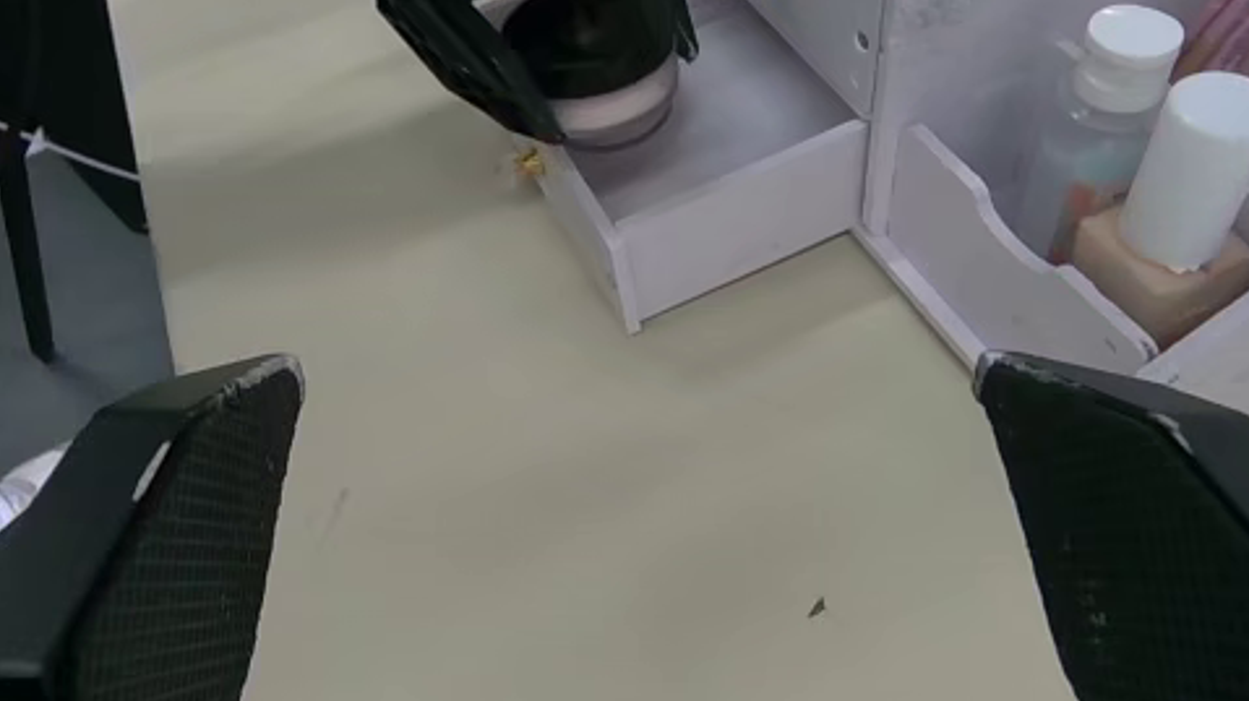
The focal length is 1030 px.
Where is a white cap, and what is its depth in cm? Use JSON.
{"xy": [1221, 118], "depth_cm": 22.7}
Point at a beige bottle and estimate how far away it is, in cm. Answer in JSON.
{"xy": [1164, 254], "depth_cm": 25.2}
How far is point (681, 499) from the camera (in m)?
0.31
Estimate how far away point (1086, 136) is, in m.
0.27
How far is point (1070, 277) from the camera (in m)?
0.27
